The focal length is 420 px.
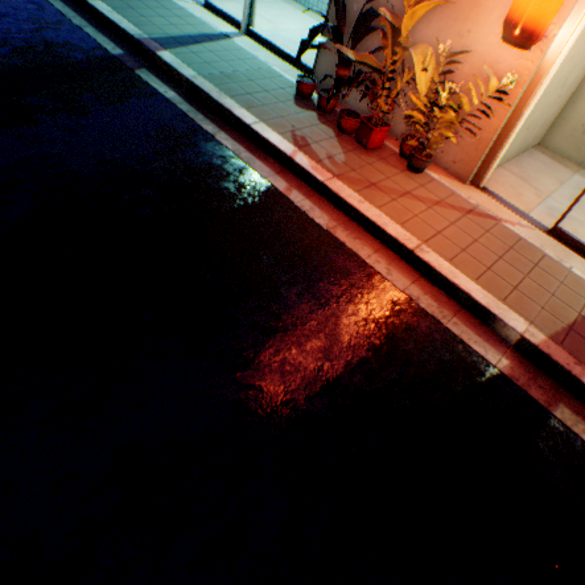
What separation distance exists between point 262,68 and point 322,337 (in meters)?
5.23

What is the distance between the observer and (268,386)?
3320mm

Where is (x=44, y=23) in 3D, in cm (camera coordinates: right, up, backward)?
(-378, 414, -662)

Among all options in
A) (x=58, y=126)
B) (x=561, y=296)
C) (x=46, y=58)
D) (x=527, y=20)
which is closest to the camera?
(x=527, y=20)

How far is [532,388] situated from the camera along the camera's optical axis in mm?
3844

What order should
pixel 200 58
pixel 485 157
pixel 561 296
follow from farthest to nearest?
pixel 200 58 > pixel 485 157 > pixel 561 296

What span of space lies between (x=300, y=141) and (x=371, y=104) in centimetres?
119

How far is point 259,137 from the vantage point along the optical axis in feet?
18.0

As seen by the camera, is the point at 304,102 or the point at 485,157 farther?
the point at 304,102

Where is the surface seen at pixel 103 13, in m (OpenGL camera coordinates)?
(-3.01, 4.48, -6.87)

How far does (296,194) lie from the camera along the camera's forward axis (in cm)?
507

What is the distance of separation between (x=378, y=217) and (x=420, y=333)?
4.92 feet

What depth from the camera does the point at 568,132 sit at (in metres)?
7.13

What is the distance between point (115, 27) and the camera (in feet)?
22.2

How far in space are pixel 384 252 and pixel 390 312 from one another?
86 cm

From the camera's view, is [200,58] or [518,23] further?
[200,58]

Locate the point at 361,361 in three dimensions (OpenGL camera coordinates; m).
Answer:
(0.61, -0.59, -3.66)

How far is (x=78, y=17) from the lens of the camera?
701 cm

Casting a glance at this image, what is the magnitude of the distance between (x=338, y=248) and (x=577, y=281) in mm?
2928

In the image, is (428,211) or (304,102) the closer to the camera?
(428,211)

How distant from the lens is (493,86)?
189 inches

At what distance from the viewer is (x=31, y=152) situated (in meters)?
4.55

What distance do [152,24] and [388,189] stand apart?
506 centimetres
